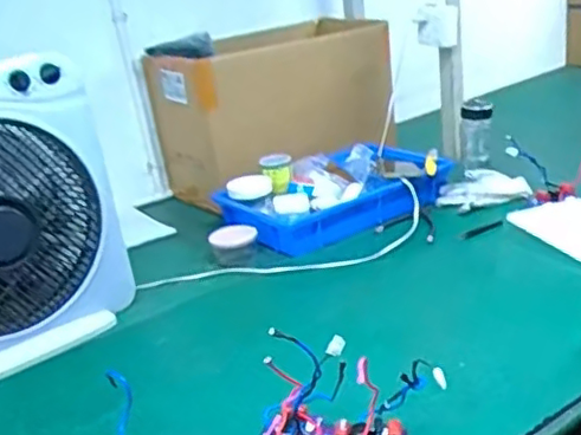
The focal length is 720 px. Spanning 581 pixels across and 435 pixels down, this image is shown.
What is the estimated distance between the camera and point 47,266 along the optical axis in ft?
3.867

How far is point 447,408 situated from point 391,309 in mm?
334

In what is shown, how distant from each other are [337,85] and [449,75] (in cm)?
27.9

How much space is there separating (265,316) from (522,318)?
15.86 inches

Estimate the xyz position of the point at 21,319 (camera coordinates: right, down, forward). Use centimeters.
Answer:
(-43.2, 16.7, 118.7)

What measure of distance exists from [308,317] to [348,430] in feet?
1.178

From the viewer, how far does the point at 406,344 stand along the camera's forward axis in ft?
3.347

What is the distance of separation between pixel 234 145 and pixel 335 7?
69.2cm

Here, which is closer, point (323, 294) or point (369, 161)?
point (323, 294)

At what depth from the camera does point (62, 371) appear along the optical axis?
110.1cm

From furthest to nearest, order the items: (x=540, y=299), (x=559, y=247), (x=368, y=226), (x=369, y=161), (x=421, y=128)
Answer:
(x=421, y=128), (x=369, y=161), (x=368, y=226), (x=559, y=247), (x=540, y=299)

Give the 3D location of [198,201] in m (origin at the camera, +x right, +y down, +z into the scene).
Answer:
(-0.229, -0.038, 1.838)

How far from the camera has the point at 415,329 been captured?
108.6cm

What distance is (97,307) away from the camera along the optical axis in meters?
1.233

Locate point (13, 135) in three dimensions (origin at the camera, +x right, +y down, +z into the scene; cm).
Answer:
(-41.0, -12.1, 111.4)

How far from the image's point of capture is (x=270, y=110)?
165.2cm

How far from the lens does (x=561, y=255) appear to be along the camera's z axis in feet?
4.103

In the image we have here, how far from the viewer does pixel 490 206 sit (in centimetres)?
152.1

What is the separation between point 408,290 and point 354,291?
99mm

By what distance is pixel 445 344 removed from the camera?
1.027m

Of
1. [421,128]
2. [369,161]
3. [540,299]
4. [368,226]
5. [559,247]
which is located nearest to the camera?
[540,299]

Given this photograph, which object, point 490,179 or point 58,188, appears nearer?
point 58,188

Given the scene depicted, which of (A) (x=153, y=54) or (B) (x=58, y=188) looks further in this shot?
(A) (x=153, y=54)
